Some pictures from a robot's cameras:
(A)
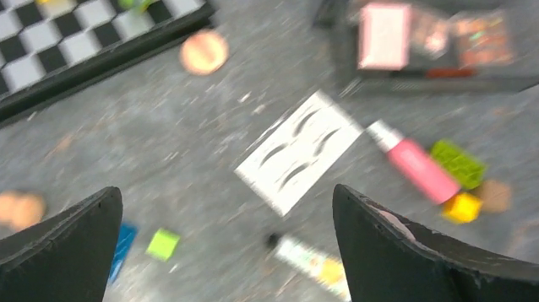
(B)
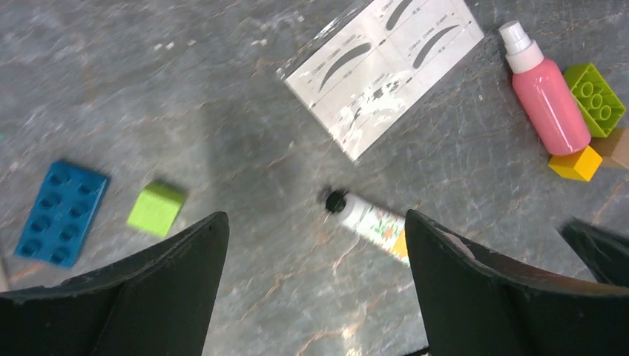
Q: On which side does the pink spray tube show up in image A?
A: Right
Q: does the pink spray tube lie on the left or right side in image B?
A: Right
